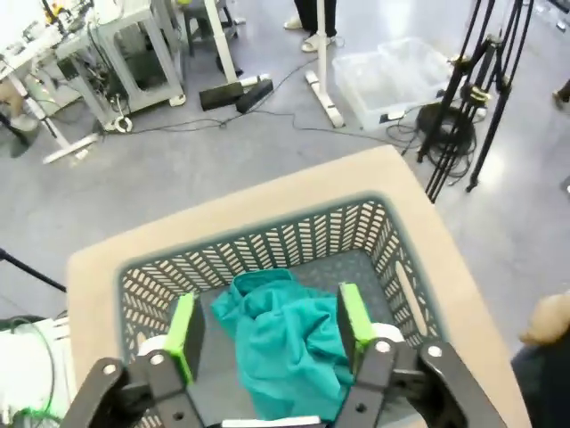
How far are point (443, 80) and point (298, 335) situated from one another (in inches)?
78.92

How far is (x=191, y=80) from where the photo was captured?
2001 mm

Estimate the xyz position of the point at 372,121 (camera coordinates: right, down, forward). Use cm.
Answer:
(45.7, -52.5, 159.7)

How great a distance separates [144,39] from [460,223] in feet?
7.576

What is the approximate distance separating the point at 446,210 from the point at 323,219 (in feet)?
4.145

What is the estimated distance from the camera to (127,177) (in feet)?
5.408

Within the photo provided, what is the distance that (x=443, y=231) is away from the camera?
0.427 m

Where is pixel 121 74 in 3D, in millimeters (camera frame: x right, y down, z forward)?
(-935, -844, 1550)

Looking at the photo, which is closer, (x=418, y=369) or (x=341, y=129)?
(x=418, y=369)

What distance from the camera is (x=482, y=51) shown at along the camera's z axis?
2.638ft

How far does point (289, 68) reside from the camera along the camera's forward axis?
1977mm

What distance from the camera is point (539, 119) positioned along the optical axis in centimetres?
159.6

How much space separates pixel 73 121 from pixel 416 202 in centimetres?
248.3

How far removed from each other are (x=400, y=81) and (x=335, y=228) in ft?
5.507

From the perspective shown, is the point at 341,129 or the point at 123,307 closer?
the point at 123,307

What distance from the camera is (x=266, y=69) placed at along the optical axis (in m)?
1.989

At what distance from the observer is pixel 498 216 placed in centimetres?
133.3

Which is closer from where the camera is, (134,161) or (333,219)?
(333,219)

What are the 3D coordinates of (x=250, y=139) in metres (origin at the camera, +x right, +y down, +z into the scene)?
(-0.185, -0.443, 1.694)

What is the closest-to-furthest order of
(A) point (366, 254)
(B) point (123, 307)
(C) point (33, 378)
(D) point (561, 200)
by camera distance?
1. (B) point (123, 307)
2. (A) point (366, 254)
3. (C) point (33, 378)
4. (D) point (561, 200)

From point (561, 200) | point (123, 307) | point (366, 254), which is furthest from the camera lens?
point (561, 200)

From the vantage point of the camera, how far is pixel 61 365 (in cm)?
51.4

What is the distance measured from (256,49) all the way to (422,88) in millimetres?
1222
